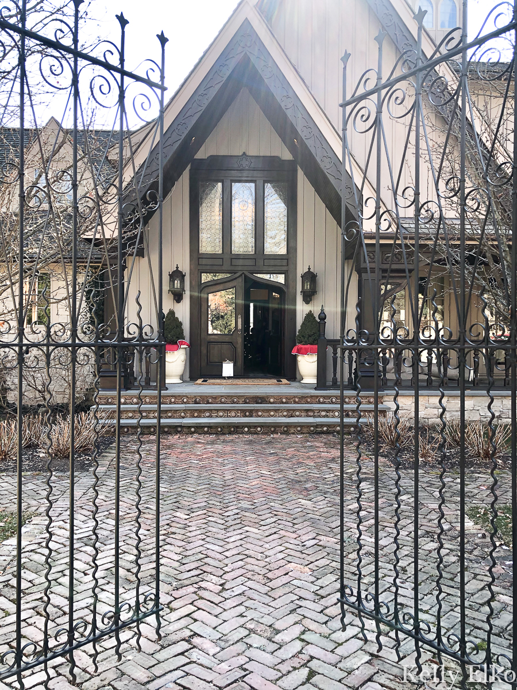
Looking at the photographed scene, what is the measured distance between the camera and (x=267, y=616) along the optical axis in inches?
141

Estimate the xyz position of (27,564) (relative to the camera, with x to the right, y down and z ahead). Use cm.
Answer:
(-195, 185, 432)

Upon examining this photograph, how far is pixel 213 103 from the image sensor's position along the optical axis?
10922 mm

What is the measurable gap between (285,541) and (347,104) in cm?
382

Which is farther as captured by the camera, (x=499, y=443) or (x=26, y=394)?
(x=26, y=394)

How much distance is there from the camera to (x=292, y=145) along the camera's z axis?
12219 millimetres

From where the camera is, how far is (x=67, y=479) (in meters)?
6.80

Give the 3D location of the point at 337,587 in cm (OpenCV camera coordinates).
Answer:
(62, 191, 403)

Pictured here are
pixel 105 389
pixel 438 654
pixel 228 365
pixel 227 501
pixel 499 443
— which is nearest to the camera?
pixel 438 654

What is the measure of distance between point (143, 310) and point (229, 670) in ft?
33.0

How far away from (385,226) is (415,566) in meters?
8.86

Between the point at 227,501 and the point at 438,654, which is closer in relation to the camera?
the point at 438,654

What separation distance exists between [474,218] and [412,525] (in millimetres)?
4451

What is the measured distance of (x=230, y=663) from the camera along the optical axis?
3.07 m

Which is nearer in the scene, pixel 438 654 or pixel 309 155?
pixel 438 654

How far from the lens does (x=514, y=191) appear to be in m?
2.64

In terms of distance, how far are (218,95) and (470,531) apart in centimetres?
965

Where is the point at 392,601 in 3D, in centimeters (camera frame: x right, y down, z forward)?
(93, 177, 354)

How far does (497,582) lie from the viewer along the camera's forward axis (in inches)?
161

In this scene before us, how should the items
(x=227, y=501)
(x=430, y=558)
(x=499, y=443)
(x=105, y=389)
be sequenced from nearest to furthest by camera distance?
(x=430, y=558) → (x=227, y=501) → (x=499, y=443) → (x=105, y=389)

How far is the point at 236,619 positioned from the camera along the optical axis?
354 centimetres

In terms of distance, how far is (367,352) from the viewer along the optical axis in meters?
11.3

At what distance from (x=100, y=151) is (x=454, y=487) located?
8672mm
